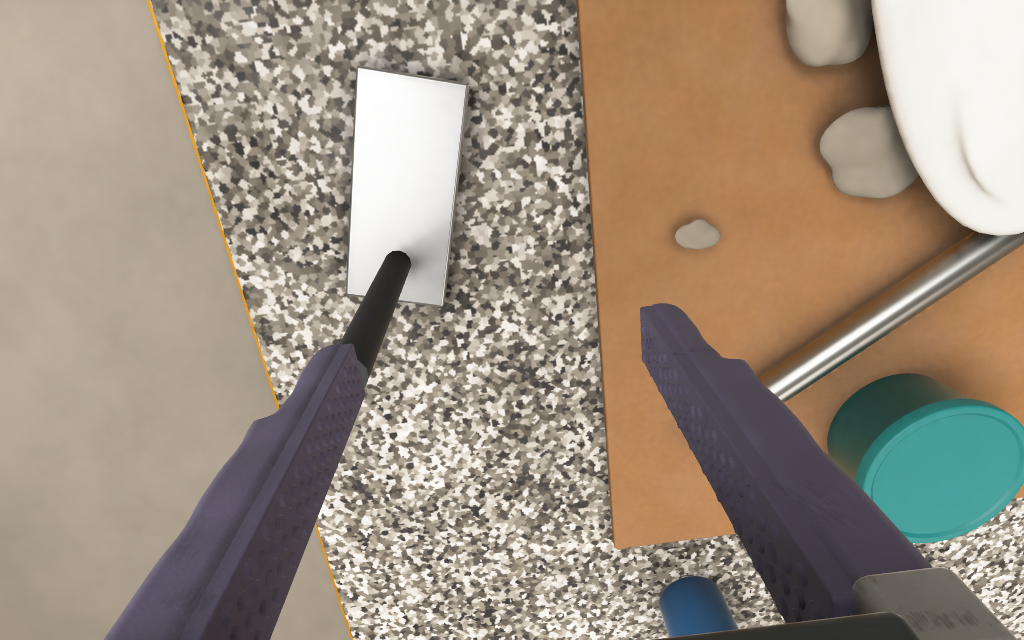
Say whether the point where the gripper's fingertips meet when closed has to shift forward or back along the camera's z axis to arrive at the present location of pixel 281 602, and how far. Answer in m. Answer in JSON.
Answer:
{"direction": "back", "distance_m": 0.066}

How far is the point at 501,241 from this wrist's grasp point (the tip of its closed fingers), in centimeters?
20.1

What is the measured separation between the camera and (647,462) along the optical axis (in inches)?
16.41

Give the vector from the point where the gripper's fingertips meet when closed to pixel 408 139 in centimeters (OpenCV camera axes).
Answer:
(-5.3, -10.8, 15.4)

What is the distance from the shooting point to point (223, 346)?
1241 millimetres

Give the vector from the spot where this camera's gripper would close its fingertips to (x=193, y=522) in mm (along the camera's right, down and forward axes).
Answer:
(-51, 26, -68)

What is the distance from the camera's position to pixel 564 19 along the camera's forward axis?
1.033 ft

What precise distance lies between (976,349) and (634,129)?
0.28 meters

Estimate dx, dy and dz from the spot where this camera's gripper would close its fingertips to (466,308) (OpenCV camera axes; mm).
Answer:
(-26, -16, 208)

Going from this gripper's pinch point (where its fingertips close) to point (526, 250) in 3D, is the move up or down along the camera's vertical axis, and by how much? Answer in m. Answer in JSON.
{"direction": "up", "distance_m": 0.052}

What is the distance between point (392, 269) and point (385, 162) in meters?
0.06

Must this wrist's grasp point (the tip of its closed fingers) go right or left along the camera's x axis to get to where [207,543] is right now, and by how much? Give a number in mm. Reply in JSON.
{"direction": "left", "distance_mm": 45}

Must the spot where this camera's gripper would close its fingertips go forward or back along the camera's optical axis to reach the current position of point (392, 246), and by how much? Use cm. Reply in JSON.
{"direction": "forward", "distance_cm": 17.7}

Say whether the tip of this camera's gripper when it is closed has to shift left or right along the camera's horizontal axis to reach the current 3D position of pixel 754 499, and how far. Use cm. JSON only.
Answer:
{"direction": "right", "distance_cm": 4.2}

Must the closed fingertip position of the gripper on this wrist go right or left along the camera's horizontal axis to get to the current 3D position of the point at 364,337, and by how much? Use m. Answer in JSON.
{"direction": "left", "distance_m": 0.055}

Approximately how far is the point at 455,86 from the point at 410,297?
0.406ft

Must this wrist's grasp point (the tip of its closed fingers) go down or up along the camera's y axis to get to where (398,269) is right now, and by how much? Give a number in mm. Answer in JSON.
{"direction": "up", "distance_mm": 36}

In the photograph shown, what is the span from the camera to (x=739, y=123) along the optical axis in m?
0.33

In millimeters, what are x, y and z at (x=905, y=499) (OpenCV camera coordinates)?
(249, 114, 371)

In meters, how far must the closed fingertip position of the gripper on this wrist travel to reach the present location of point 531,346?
0.22
